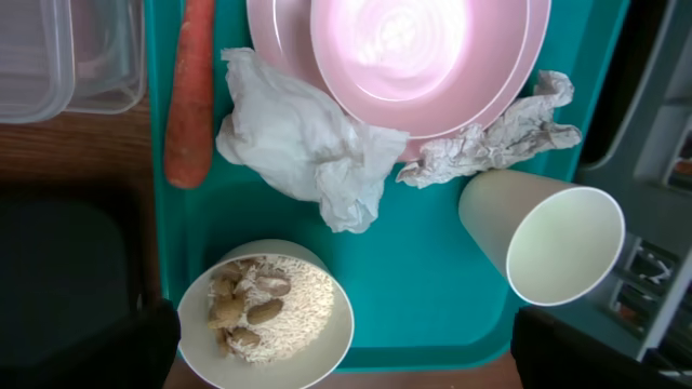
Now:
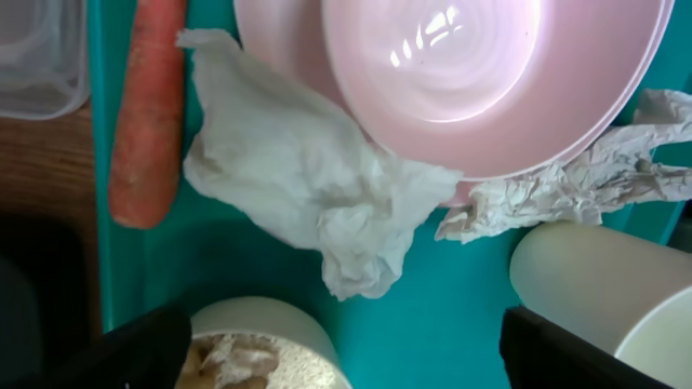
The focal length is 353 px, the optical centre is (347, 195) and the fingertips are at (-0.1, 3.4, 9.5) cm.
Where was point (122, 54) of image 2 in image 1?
[171, 64]
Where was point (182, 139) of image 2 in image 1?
[213, 123]
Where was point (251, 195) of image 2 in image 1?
[267, 159]
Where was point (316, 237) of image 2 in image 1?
[314, 187]
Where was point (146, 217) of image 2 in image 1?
[193, 179]
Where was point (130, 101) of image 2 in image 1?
[179, 96]
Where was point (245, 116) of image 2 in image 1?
[264, 103]
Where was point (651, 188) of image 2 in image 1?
[547, 140]
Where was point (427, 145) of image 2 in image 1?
[387, 117]
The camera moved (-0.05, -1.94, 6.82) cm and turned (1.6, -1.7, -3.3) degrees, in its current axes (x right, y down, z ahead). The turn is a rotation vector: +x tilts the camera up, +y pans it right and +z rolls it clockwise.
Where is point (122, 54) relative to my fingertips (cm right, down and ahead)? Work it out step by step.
Same point in image 1: (171, 64)
Lens distortion: small
With the camera's turn undone = (171, 64) rotated by (-1.6, 1.7, 3.3) degrees = (193, 67)
Parallax in x = 193 − 122 = 71 px
Pixels from centre = 193 − 347 = -154 px
Depth = (focal length × move right − pixels from centre × move ahead) ÷ parallax = (353 × (-0.05) − (-154) × 6.82) ÷ 71 = (-17.65 − (-1050.28)) ÷ 71 = 1032.63 ÷ 71 = 14.5 cm
Right of the camera ≈ -9.4 cm
Down from the camera ≈ -5.9 cm
From the fingertips = (right, down, depth) − fingertips = (-9.4, -5.9, 14.5) − (-0.1, 3.4, 9.5) = (-9.3, -9.3, 5.0) cm
Is that point where the fingertips would close? no
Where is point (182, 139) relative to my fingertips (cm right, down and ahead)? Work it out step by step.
Same point in image 1: (213, 123)
Lens distortion: small
With the camera's turn undone = (213, 123) rotated by (-1.6, 1.7, 3.3) degrees = (230, 127)
Parallax in x = 230 − 182 = 48 px
Pixels from centre = 230 − 347 = -117 px
Depth = (focal length × move right − pixels from centre × move ahead) ÷ parallax = (353 × (-0.05) − (-117) × 6.82) ÷ 48 = (-17.65 − (-797.94)) ÷ 48 = 780.29 ÷ 48 = 16.3 cm
Right of the camera = (x − centre x) × depth ÷ focal length = (182 − 347) × 16.3 ÷ 353 = -7.6 cm
Down from the camera = (y − centre y) × depth ÷ focal length = (139 − 195) × 16.3 ÷ 353 = -2.6 cm
From the fingertips = (right, down, depth) − fingertips = (-7.6, -2.6, 16.3) − (-0.1, 3.4, 9.5) = (-7.5, -6.0, 6.8) cm
Is that point where the fingertips would close? no
